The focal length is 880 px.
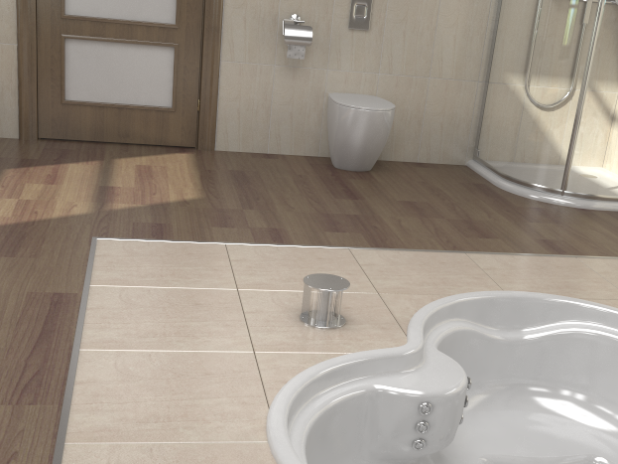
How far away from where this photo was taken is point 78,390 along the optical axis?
222 centimetres

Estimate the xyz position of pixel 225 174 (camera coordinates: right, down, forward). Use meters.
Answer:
(-0.43, -0.29, 4.56)

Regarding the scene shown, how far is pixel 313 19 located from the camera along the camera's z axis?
4.96 metres

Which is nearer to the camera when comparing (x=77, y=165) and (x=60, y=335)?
(x=60, y=335)

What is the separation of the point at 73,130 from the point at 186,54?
0.76 m

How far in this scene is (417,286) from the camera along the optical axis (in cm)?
321

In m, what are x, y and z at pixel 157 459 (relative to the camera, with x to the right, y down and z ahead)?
(-0.34, 0.51, 1.95)

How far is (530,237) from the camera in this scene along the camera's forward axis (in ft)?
13.1

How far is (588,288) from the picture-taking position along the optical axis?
3374 millimetres

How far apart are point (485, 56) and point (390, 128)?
854 mm

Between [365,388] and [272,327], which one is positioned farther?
[272,327]

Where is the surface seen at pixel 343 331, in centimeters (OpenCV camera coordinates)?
(11, 31, 275)

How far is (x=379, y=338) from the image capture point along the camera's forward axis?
8.92 feet

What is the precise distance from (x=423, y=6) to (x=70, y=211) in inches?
95.6

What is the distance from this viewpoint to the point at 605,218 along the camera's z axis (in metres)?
4.46

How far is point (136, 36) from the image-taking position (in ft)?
15.9

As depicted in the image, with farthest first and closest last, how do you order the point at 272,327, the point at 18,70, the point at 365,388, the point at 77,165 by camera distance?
the point at 18,70 > the point at 77,165 > the point at 272,327 > the point at 365,388

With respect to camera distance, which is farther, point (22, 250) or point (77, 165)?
point (77, 165)

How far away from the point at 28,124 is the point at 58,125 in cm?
16

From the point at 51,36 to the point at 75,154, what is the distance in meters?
0.66

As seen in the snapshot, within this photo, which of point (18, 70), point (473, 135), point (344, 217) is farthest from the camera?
point (473, 135)

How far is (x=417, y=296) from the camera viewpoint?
10.2 ft

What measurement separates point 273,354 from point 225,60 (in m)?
2.76
